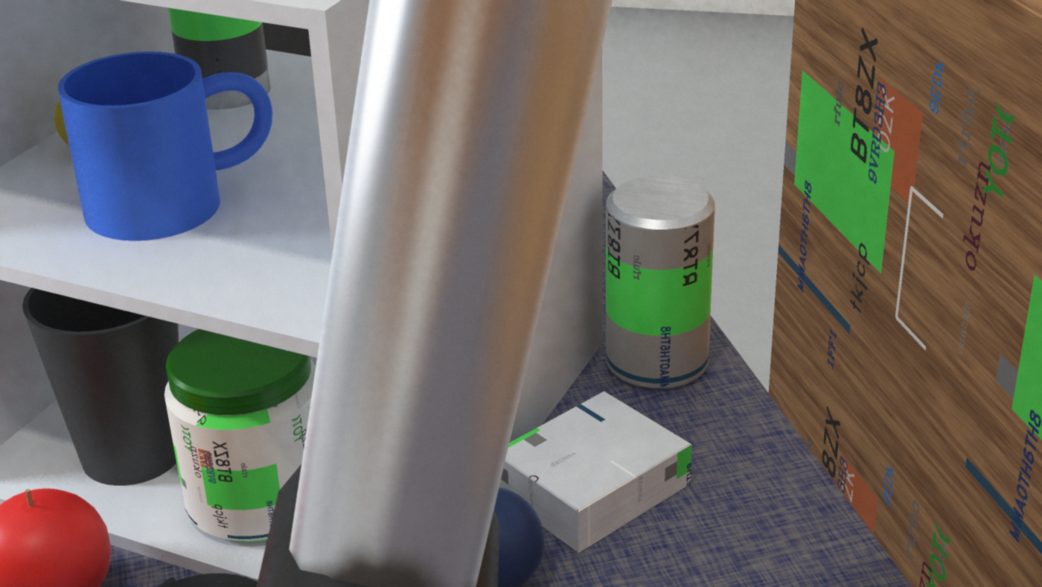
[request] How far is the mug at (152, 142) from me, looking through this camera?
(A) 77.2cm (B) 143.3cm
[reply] A
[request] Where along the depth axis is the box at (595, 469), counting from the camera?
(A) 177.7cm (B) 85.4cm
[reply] B
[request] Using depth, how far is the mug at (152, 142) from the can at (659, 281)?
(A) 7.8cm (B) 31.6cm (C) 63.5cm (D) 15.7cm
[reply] B
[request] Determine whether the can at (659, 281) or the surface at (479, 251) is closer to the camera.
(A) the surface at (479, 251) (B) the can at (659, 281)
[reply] A
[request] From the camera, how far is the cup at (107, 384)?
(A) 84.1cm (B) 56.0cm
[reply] A
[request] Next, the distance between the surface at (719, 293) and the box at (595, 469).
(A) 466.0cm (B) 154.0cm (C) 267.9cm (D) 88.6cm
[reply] B
